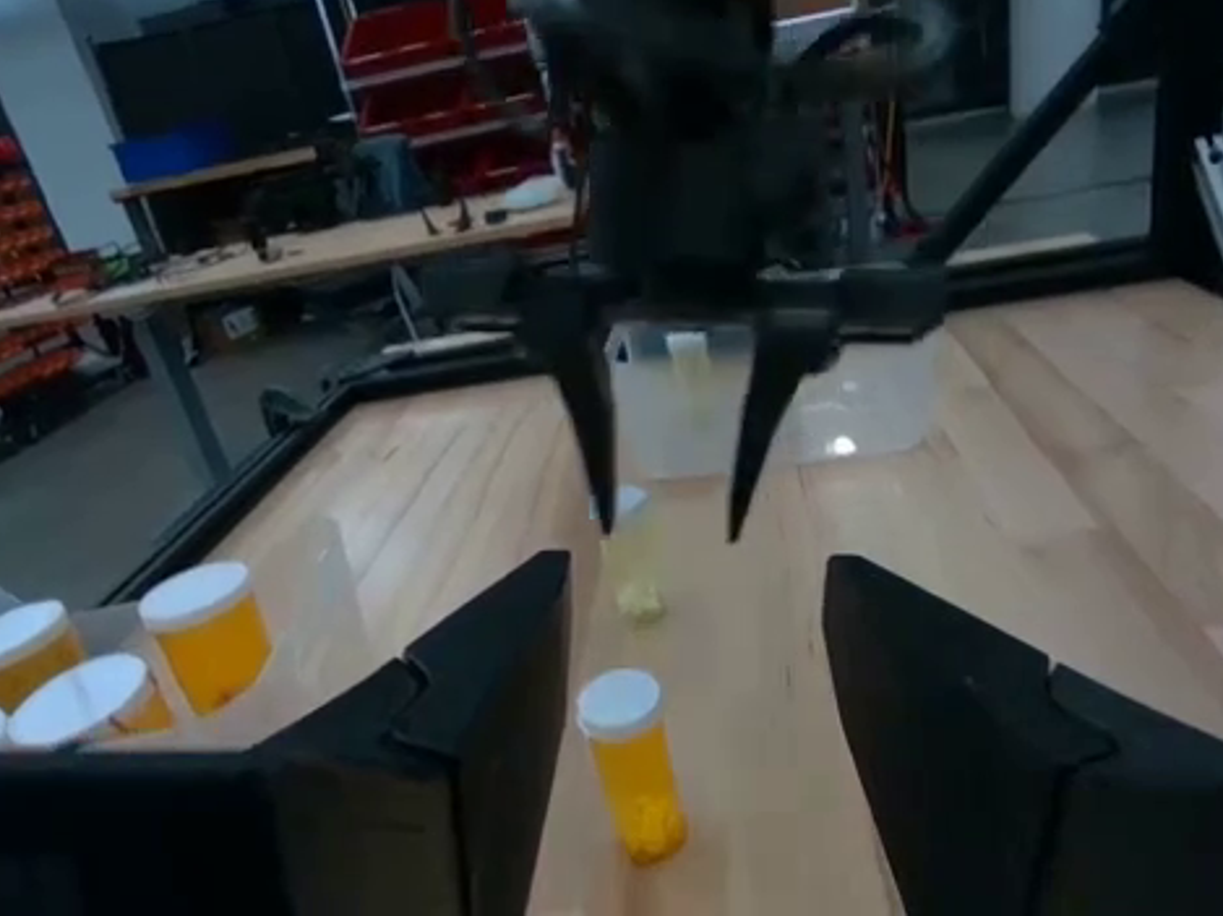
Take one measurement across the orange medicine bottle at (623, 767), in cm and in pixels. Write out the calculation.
Real size ≈ 2.3 cm
Opposite edges: (597, 773), (669, 759)
Apparent size = √((669 - 597)² + (773 - 759)²) = 73 px
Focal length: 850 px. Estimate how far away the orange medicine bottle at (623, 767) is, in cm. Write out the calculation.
Distance from the camera = focal length × real size / apparent size = 850 × 2.3 / 73 = 26.8 cm
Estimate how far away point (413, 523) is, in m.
0.54
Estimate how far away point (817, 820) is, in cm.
28.3
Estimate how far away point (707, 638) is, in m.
0.38
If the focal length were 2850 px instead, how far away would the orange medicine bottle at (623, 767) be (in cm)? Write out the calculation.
Distance from the camera = focal length × real size / apparent size = 2850 × 2.3 / 73 = 89.8 cm
